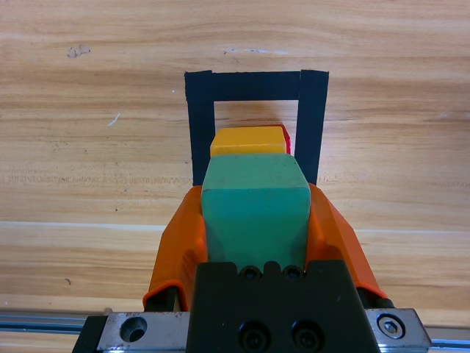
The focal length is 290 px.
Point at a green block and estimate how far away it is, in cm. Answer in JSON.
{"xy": [255, 194], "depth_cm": 11.4}
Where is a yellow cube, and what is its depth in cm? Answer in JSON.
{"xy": [258, 139], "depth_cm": 15.6}
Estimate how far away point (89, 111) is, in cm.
22.4
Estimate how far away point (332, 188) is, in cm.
23.9
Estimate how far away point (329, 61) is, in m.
0.201
